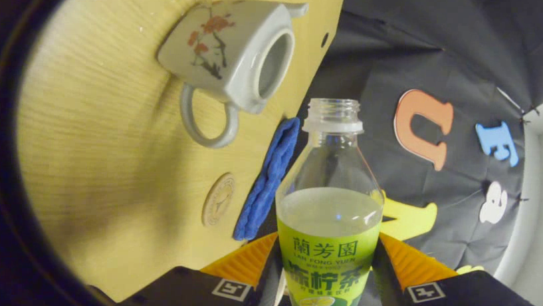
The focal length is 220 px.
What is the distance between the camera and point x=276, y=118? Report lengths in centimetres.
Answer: 51.9 centimetres
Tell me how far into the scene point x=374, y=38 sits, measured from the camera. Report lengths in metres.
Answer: 0.734 metres
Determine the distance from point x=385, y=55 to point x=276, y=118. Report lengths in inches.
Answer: 24.7 inches
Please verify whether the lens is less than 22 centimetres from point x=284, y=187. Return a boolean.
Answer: true
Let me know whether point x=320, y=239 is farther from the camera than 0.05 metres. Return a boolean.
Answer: true
